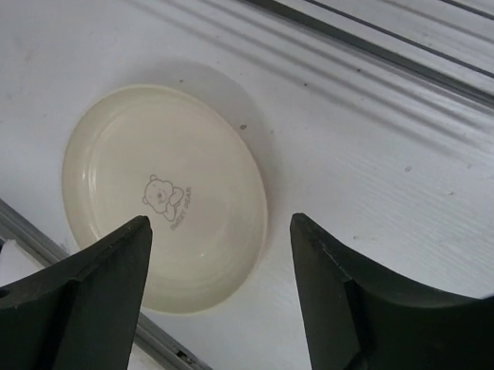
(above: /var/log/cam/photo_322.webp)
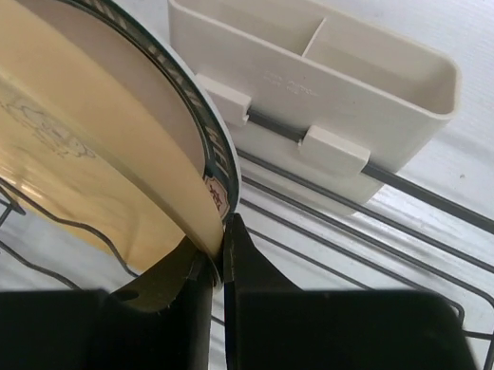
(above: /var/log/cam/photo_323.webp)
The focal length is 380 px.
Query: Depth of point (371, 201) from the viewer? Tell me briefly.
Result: Estimated at 269 mm.
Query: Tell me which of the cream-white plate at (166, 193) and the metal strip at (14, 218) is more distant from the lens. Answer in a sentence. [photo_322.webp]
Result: The metal strip is more distant.
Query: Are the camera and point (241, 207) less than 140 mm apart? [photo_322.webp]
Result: Nope
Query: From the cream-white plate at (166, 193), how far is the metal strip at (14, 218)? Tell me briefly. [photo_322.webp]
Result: 208 mm or so.
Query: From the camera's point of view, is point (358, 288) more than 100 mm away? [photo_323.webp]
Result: Yep
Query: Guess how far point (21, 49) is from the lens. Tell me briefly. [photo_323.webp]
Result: Around 67 mm.
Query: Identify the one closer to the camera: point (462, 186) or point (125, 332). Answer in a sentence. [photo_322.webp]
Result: It's point (125, 332).
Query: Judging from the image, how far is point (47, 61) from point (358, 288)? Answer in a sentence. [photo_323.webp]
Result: That's roughly 249 mm.
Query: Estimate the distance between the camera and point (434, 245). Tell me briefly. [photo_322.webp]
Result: Close to 269 mm.
